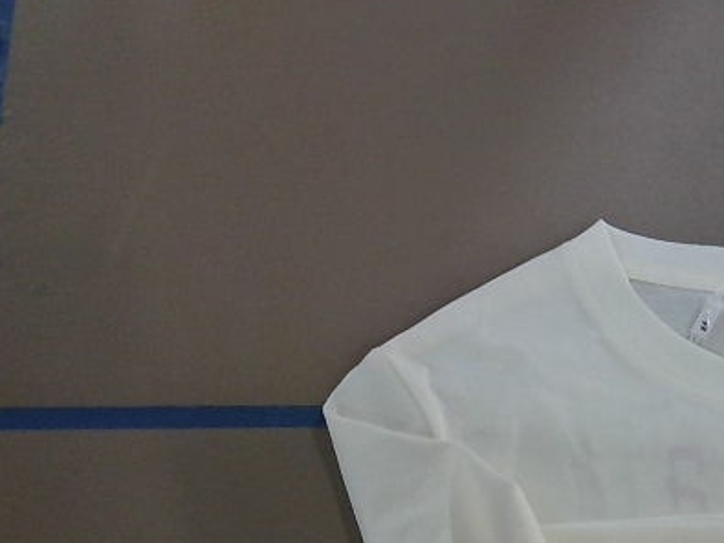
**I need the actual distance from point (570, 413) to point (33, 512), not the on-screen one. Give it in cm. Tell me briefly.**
Roughly 23.9 cm.

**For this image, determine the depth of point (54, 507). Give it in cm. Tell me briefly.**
The depth is 37.3 cm.

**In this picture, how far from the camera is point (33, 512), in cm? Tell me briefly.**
37.1 cm or so.

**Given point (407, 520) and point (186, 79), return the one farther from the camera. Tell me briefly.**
Point (186, 79) is further away.

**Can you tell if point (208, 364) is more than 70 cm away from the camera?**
No.

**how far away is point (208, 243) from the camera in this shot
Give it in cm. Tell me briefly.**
Approximately 41.8 cm.

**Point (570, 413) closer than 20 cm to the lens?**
No.

